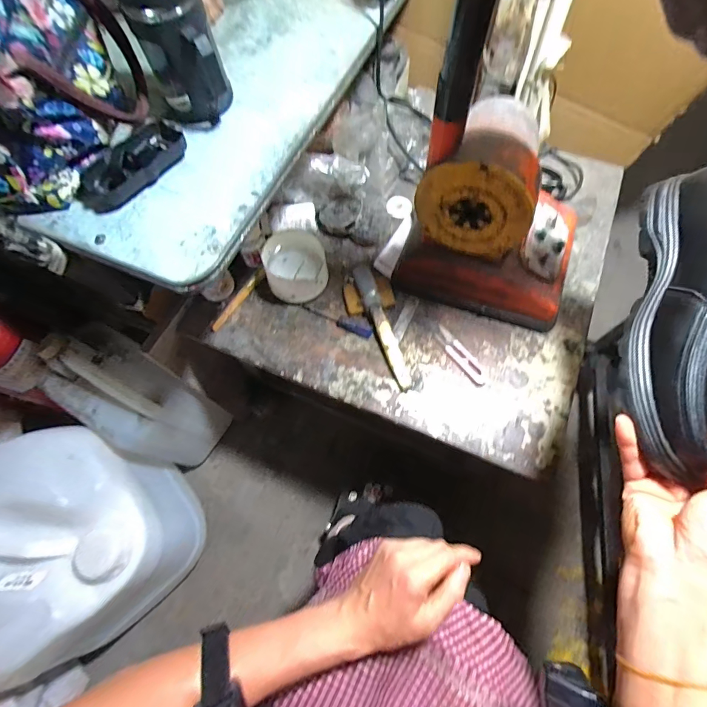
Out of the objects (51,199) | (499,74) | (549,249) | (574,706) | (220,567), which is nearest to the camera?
(574,706)

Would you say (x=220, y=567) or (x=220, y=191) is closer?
(x=220, y=191)

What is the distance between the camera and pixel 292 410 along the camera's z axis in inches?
35.87

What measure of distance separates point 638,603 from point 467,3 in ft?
1.446

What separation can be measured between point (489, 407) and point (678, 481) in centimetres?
24.0

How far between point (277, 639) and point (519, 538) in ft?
2.197

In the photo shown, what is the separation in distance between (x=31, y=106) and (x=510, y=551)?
1.024 m

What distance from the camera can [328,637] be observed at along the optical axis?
0.340 meters

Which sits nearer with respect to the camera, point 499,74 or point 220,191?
point 220,191

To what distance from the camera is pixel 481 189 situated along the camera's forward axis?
400mm

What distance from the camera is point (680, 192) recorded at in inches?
13.26

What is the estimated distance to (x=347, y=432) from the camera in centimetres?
92.2

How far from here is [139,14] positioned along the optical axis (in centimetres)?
38.8

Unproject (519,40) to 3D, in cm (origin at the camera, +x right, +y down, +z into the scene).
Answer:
(23.8, -44.6, 53.2)

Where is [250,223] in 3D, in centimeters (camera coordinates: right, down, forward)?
(-11.0, -14.1, 42.2)

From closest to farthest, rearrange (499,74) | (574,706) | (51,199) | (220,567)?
(574,706) → (51,199) → (499,74) → (220,567)

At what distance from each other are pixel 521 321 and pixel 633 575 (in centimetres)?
33.7

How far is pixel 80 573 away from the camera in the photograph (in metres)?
0.550

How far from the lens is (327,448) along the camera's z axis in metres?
0.930

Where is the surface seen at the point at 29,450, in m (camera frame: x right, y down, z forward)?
(-0.472, 0.140, 0.598)

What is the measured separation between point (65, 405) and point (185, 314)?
243mm

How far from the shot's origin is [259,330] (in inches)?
22.68

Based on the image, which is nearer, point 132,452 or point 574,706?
point 574,706
